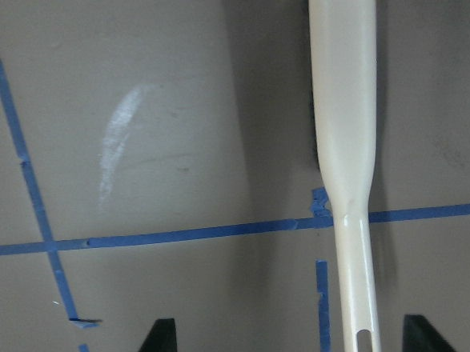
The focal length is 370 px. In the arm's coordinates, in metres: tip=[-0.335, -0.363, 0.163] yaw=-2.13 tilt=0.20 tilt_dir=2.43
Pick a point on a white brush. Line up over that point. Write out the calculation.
White brush: pixel (342, 24)
Spot straight below the gripper: (279, 203)
Offset right in the image ≈ 0.036 m
Offset up in the image ≈ 0.131 m
Image right, in the arm's axes = (cos(yaw), sin(yaw)) = (cos(-2.13), sin(-2.13)) = (-0.531, -0.848)
Image up, in the arm's axes = (-sin(yaw), cos(yaw)) = (0.848, -0.531)
Move = offset right * image right + offset up * image up = 0.036 * (-0.531, -0.848) + 0.131 * (0.848, -0.531) = (0.092, -0.100) m
Target = tip + move = (-0.335, -0.363) + (0.092, -0.100) = (-0.243, -0.463) m
Length of the move = sqrt(0.092^2 + (-0.100)^2) = 0.136 m
Lined up to begin with (within 0.02 m)? 0.136 >= 0.02, so no
